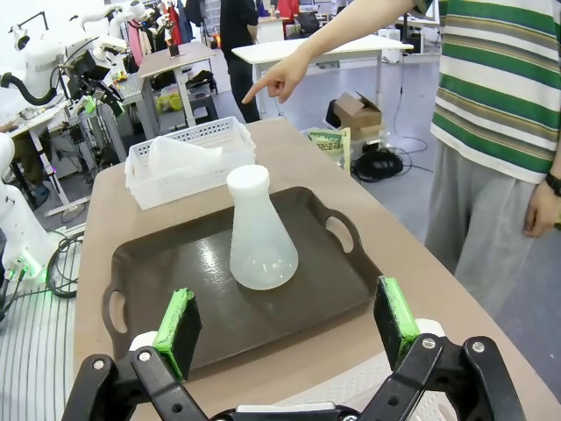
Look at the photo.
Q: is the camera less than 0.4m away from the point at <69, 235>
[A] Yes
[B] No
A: B
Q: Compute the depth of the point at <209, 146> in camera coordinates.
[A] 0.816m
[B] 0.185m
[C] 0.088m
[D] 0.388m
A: A
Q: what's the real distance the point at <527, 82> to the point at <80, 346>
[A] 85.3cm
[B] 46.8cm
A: A
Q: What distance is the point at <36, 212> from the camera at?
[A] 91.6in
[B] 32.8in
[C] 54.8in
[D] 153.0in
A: A
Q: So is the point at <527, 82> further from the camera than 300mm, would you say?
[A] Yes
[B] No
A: A
